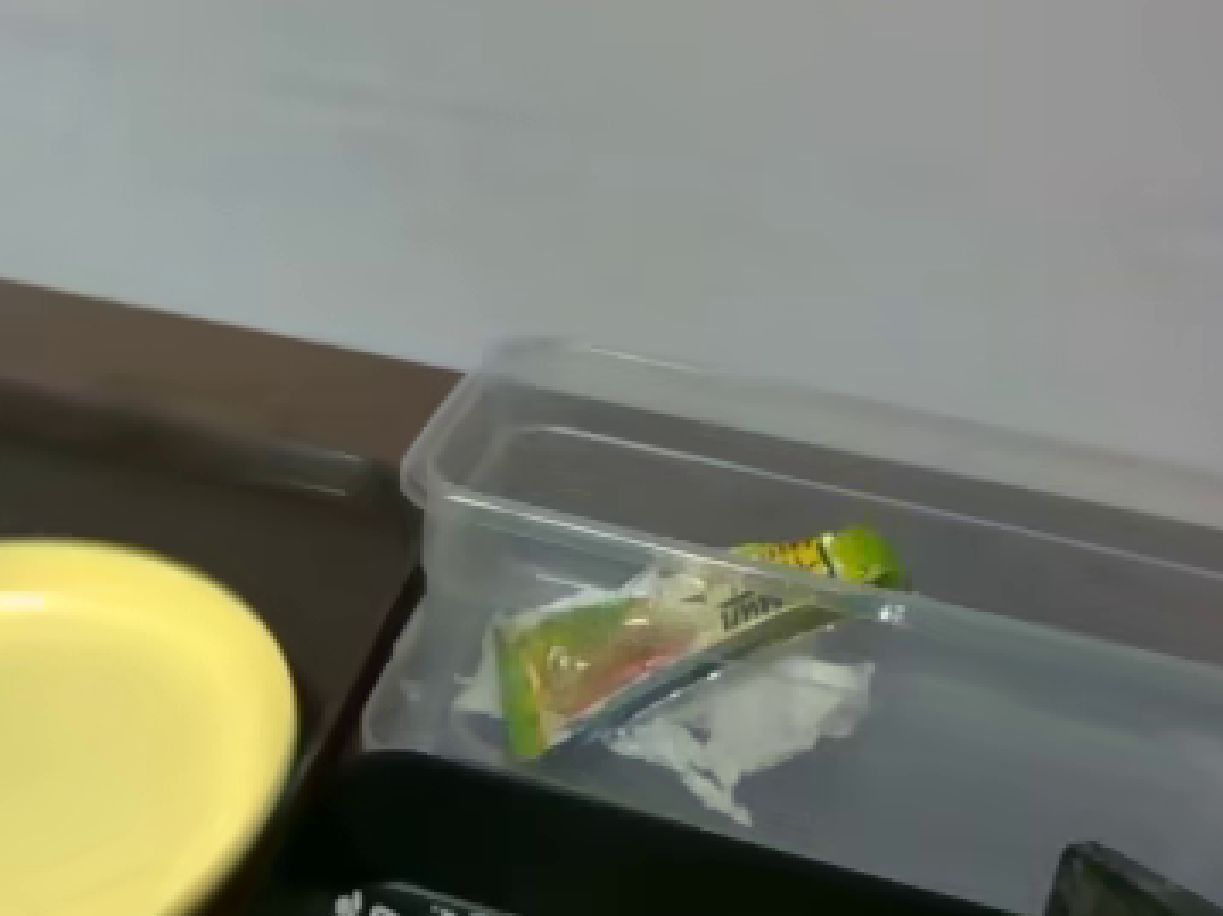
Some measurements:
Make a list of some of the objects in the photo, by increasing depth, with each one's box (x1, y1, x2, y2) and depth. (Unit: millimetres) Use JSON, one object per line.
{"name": "white crumpled tissue", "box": [454, 643, 875, 827], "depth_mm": 343}
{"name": "green snack wrapper", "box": [495, 526, 909, 759], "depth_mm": 354}

